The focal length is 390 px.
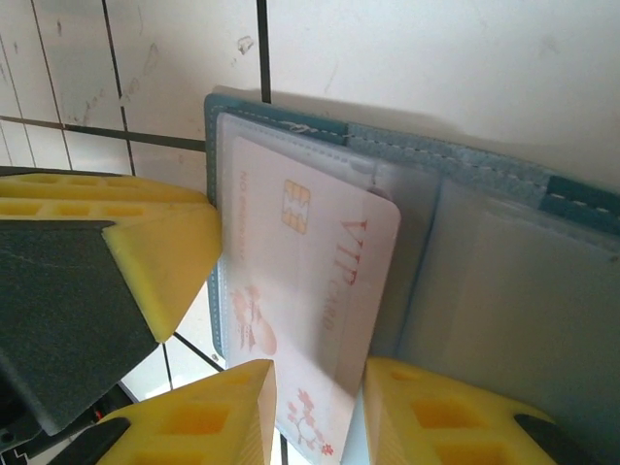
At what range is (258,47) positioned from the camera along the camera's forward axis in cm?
10.4

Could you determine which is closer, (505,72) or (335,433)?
(505,72)

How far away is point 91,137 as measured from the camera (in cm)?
20.9

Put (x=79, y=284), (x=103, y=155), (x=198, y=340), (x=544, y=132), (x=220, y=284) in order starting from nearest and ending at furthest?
(x=544, y=132) → (x=79, y=284) → (x=220, y=284) → (x=198, y=340) → (x=103, y=155)

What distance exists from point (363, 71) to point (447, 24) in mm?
20

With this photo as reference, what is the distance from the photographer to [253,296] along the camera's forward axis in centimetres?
11.8

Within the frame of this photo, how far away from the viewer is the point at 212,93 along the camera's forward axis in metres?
0.123

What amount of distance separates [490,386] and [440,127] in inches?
2.11

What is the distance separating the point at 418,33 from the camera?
0.073 metres

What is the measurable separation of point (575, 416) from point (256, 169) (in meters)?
0.088

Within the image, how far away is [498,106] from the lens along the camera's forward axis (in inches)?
2.63

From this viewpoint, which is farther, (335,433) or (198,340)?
(198,340)

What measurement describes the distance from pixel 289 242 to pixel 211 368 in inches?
4.29

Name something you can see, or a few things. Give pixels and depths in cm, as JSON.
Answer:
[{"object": "pale whitish plastic credit card", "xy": [310, 251], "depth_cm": 9.4}]

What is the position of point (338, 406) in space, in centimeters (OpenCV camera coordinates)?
(0.8, 4.5, 9.9)

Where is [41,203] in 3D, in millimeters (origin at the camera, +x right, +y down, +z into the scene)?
(-69, -7, 97)

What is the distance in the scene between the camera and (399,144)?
80 mm

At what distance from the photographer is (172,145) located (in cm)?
15.0
